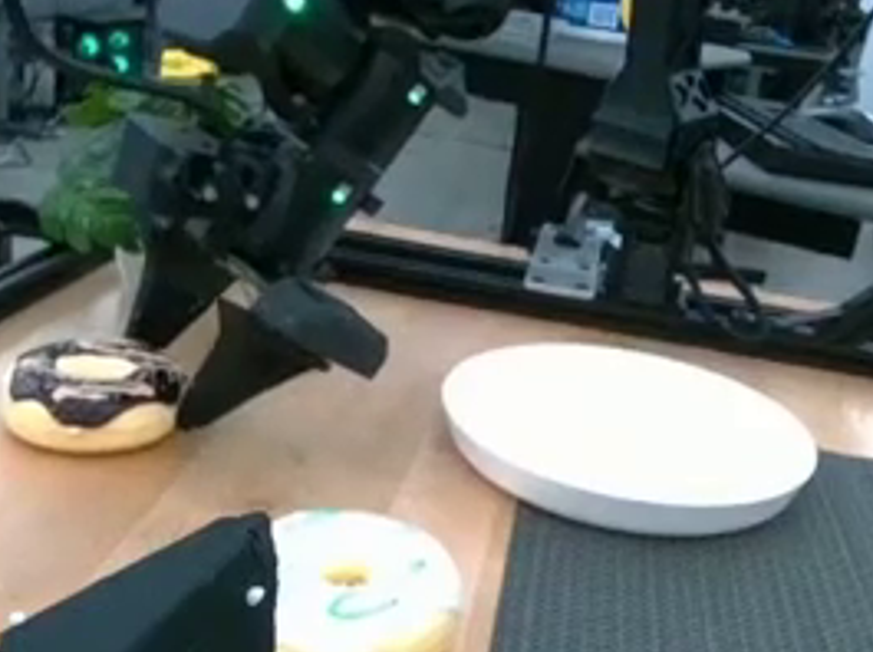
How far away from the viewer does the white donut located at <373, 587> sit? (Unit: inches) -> It's 15.1 in away.
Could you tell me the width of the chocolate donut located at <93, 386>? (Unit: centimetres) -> That'd be about 7.4 cm.
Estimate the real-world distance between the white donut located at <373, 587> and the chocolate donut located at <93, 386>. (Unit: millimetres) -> 190 mm or so.
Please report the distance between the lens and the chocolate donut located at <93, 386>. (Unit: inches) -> Roughly 19.2 in from the viewpoint.
